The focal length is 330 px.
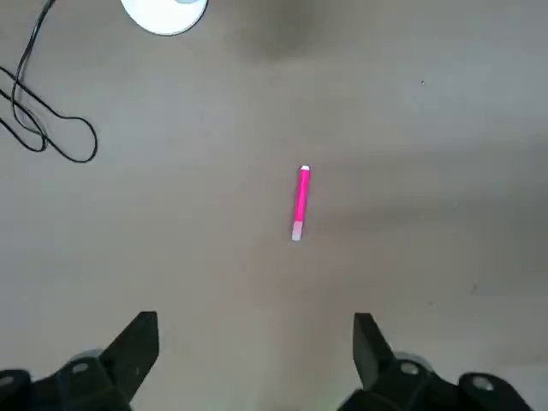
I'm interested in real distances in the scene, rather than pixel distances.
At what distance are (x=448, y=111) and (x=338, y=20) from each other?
237 millimetres

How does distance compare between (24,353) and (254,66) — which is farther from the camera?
(24,353)

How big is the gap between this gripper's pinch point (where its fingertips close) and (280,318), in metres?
0.501

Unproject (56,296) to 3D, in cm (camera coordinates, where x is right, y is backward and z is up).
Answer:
(-41.2, -61.8, -16.2)

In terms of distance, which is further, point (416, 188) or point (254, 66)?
point (416, 188)

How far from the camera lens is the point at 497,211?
595 millimetres

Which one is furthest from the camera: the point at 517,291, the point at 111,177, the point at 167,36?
the point at 517,291

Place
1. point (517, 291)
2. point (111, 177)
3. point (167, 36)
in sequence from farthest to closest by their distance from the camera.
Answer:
point (517, 291), point (111, 177), point (167, 36)

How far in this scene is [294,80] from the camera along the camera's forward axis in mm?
547

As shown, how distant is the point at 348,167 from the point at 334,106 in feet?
0.346

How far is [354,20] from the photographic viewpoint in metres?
0.529

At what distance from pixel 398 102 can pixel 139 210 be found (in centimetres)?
48.4

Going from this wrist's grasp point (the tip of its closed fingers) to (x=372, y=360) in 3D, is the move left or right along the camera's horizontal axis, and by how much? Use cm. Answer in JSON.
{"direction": "right", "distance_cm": 4.0}

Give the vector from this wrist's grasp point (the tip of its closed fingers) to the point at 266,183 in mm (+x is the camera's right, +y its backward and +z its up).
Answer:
(-7, -424, 97)

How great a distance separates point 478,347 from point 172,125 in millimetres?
713

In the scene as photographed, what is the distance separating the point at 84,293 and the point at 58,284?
0.049 m

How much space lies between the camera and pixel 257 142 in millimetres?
566

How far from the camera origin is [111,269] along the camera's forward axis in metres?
0.608

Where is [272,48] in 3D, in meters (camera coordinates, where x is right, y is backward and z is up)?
(-0.005, -0.536, 0.263)

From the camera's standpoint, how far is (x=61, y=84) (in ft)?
1.783

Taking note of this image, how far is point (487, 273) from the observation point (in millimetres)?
619

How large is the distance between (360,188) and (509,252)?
1.018ft

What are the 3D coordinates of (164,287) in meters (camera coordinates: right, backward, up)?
(-0.206, -0.616, -0.143)

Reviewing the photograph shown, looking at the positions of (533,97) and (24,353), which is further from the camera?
(24,353)

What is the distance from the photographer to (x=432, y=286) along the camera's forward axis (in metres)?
0.623

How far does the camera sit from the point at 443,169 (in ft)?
1.900

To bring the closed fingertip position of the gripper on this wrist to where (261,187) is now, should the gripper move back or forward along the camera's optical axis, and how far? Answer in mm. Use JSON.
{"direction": "forward", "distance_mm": 425}
